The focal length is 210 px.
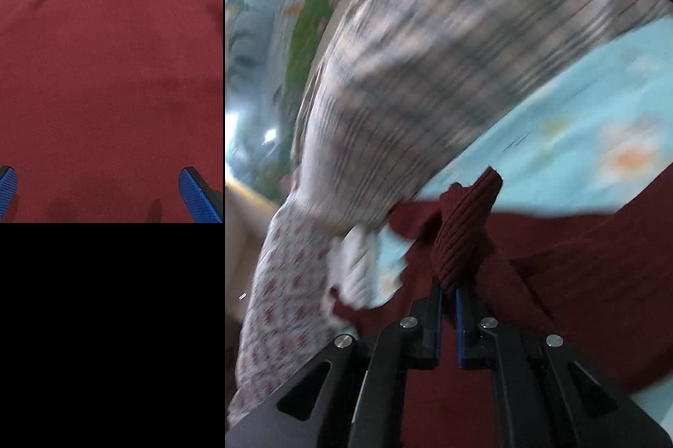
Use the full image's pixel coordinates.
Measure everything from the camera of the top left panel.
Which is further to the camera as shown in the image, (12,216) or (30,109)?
(30,109)

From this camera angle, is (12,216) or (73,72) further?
(73,72)

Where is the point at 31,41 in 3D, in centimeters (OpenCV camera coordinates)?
(-8.3, -7.3, 19.9)

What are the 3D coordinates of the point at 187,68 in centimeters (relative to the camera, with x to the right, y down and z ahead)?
(7.9, -4.3, 20.4)

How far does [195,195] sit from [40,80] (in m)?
0.153

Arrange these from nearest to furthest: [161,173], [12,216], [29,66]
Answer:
1. [12,216]
2. [161,173]
3. [29,66]

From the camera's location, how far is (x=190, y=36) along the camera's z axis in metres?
0.231

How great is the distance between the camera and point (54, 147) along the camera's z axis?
0.501 ft

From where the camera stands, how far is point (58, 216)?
0.425ft

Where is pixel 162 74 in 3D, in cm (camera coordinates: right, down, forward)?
(4.9, -3.5, 19.6)

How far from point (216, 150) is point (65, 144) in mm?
127

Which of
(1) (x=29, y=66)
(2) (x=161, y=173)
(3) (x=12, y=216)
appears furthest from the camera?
(1) (x=29, y=66)

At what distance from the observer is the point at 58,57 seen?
19.3 cm

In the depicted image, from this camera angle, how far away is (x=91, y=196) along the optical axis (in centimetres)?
13.9

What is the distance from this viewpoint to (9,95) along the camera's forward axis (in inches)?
6.65

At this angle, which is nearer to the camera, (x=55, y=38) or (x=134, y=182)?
(x=134, y=182)

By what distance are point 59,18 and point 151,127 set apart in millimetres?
160

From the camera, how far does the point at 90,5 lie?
237 millimetres

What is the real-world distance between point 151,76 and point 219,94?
74mm

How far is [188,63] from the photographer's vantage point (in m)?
0.208

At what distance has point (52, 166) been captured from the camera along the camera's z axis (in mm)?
146

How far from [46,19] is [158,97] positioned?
0.154 m

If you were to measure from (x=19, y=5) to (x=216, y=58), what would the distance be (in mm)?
251
